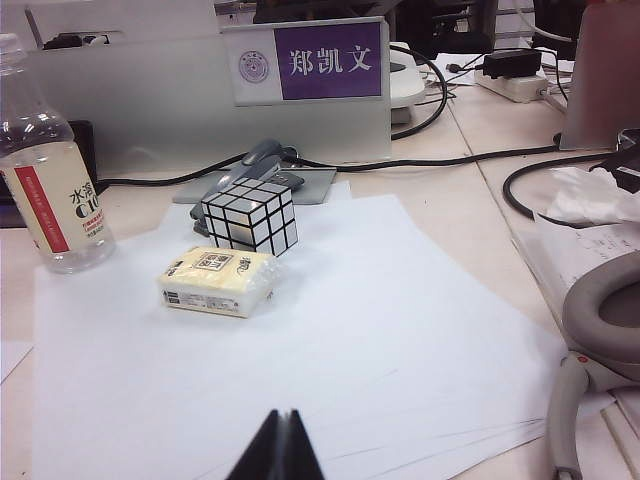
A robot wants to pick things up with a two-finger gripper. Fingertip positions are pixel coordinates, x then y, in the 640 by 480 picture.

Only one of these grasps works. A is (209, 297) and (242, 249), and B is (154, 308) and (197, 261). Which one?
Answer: B

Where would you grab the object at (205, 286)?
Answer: [[159, 296], [258, 312]]

